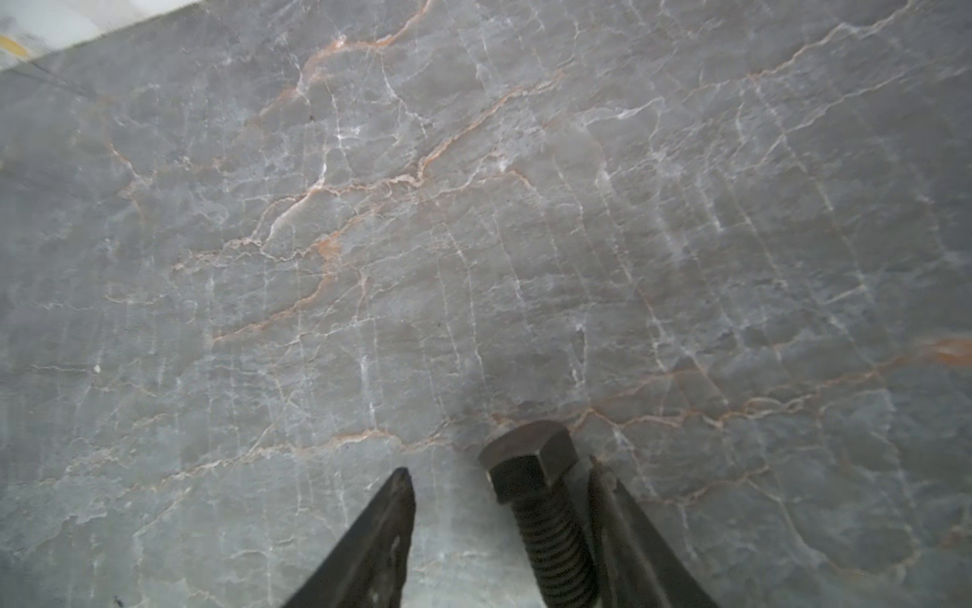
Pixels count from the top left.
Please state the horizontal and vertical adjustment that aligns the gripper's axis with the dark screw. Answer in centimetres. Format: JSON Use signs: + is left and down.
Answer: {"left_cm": -0.8, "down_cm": -1.8}
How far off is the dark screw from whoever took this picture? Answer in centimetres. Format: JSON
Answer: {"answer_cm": 8.1}
